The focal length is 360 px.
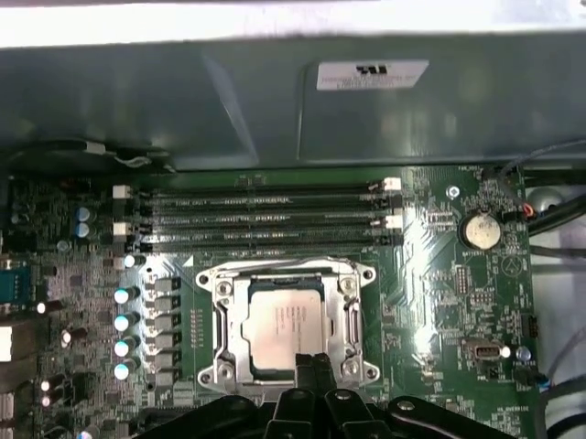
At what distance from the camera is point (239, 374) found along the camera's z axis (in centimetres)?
19.8

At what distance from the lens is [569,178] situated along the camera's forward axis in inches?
9.03

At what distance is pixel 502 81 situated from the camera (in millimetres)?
107

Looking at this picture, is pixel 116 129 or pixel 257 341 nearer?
pixel 116 129

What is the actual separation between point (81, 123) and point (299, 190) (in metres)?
0.113

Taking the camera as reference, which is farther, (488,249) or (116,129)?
(488,249)

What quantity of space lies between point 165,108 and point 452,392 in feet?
0.683

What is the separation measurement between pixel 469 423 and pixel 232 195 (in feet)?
0.517

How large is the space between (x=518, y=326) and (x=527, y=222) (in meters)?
0.063

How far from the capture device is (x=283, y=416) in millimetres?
96

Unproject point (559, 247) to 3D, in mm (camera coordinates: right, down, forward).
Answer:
(169, 15, 227)

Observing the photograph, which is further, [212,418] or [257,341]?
[257,341]

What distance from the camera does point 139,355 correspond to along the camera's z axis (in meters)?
0.206

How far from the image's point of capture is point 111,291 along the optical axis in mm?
208

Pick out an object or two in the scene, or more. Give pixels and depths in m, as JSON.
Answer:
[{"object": "cpu cover", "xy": [348, 321], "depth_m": 0.201}, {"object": "green circuit board", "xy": [431, 302], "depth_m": 0.208}, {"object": "round coin battery", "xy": [481, 230], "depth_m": 0.205}]

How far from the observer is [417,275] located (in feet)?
0.686

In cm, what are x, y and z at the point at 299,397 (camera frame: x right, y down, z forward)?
(0.2, 5.2, 10.8)

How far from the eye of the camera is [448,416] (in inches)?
3.98
